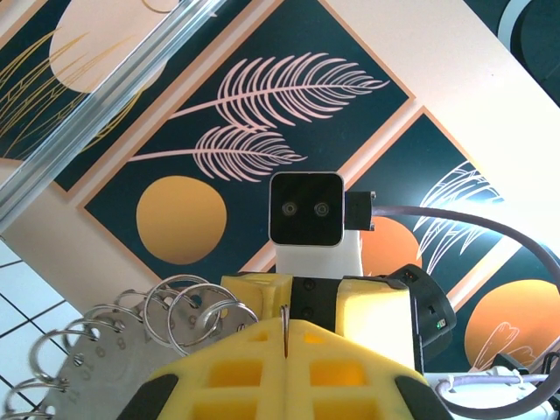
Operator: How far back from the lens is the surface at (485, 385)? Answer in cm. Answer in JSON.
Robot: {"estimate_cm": 33.8}
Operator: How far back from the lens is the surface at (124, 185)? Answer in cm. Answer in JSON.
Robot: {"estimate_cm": 67.9}
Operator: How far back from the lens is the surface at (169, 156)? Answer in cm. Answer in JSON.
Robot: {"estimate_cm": 67.9}
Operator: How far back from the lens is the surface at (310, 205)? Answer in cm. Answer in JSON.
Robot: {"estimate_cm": 19.6}
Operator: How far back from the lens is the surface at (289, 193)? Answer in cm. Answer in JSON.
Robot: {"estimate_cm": 19.8}
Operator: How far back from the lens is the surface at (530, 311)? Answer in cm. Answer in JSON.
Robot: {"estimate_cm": 73.9}
